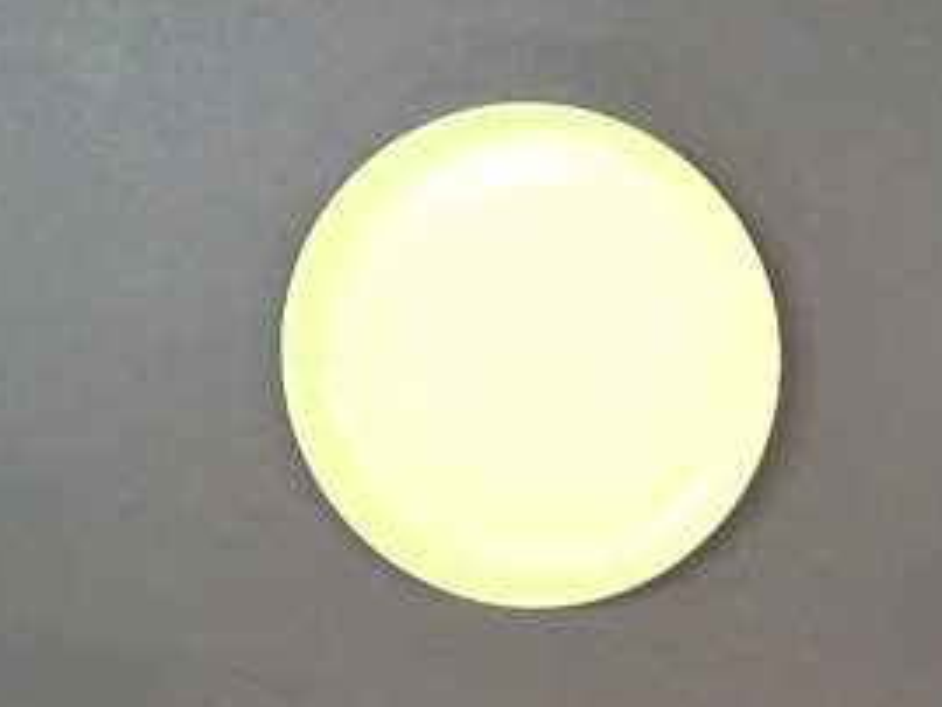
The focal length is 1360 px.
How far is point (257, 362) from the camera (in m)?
0.527
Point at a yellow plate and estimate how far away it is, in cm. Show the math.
Position in the image: (530, 344)
Opposite edges: (354, 179), (708, 533)
Apparent size = √((708 - 354)² + (533 - 179)²) = 501 px
Real size ≈ 18.5 cm
Distance = focal length · real size / apparent size = 1360 · 18.5 / 501 = 50.2 cm
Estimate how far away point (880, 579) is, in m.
0.522
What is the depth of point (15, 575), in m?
0.548
